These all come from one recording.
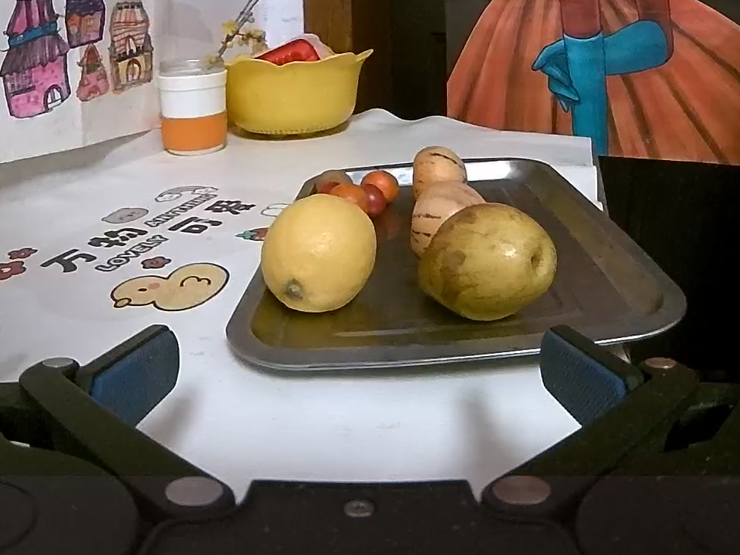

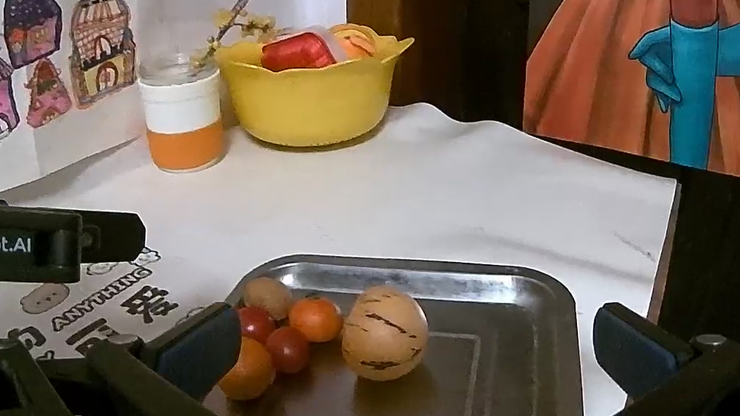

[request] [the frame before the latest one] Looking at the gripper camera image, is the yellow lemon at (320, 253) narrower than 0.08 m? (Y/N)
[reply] Y
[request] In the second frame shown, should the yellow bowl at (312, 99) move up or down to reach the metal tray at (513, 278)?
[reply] down
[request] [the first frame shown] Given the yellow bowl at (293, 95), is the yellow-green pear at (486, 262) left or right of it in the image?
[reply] right
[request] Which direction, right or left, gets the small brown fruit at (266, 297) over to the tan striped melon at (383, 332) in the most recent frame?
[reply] right
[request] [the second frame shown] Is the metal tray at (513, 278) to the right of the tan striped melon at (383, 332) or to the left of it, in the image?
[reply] right
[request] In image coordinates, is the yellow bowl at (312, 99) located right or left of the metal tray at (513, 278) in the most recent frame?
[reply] left
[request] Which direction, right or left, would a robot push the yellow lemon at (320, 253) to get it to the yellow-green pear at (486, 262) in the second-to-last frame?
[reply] right
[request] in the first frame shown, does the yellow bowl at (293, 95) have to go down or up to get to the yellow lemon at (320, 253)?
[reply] down
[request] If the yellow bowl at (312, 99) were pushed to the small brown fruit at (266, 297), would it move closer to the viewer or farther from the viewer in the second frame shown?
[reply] closer
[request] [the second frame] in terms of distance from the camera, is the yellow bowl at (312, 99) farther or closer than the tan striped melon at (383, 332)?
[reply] farther
